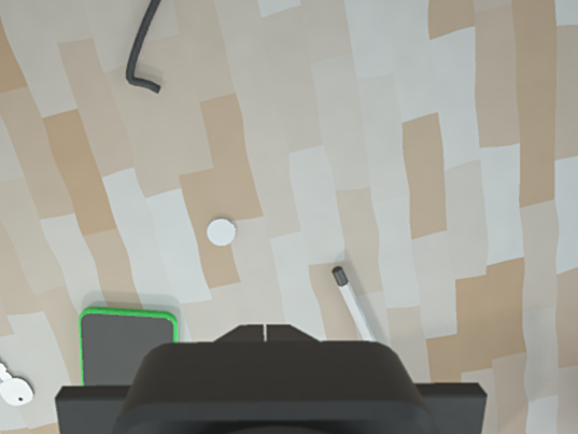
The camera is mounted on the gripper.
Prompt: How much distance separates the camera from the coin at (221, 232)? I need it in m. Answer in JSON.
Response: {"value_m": 0.325}

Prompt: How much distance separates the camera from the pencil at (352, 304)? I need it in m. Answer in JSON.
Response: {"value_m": 0.344}

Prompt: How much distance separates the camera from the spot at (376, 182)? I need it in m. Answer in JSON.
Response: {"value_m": 0.327}

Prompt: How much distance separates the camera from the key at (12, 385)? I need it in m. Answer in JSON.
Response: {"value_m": 0.345}

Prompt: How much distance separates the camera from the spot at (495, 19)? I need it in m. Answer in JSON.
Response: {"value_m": 0.304}

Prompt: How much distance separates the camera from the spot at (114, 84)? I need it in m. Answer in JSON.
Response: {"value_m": 0.294}

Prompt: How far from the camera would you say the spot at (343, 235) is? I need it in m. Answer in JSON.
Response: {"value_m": 0.336}

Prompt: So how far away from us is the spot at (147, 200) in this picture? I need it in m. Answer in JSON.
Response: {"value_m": 0.316}

